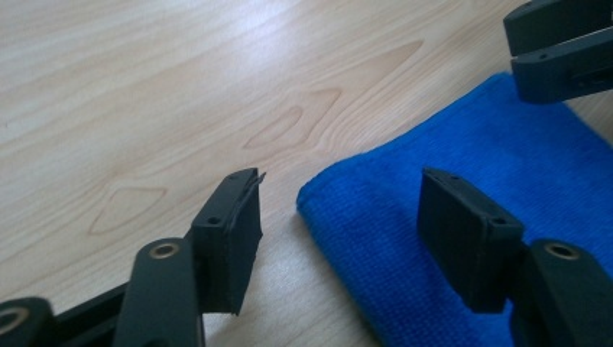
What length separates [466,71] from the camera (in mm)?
185

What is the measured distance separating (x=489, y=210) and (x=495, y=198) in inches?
2.32

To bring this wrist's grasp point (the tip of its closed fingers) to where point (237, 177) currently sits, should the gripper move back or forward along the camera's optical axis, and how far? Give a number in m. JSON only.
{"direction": "back", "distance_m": 0.023}

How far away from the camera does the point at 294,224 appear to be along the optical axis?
0.419 feet

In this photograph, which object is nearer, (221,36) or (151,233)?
(151,233)

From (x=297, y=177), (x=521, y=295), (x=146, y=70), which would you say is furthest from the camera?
(x=146, y=70)

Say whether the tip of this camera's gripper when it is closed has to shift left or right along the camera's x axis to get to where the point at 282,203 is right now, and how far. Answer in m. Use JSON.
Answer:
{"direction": "left", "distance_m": 0.020}

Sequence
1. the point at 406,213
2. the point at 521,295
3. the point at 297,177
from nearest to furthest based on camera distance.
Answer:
the point at 521,295 → the point at 406,213 → the point at 297,177

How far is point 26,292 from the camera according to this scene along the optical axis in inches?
4.17

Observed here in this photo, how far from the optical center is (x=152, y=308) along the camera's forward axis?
0.166 ft

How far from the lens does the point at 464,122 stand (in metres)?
0.155

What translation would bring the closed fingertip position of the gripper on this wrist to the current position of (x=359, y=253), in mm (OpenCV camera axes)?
(6, 17, -19)

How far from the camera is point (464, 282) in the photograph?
0.075 meters

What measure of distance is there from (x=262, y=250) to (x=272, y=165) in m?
0.038

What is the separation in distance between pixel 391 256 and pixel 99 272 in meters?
0.102

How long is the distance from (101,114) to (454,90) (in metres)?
0.182

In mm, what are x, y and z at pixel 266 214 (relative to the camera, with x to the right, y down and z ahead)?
(-17, 17, 128)

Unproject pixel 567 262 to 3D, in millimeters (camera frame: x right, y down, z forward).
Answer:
(51, 17, 61)

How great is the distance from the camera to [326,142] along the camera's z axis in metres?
0.149

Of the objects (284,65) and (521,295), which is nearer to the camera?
(521,295)

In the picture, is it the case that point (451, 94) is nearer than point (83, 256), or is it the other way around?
point (83, 256)

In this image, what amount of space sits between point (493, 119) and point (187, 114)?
0.497 ft

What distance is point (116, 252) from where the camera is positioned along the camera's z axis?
0.115 m

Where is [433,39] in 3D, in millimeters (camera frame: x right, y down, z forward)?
(79, -84, 197)

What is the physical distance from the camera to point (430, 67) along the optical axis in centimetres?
18.4

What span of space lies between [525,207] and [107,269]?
0.159m

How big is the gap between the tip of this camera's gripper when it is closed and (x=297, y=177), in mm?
29
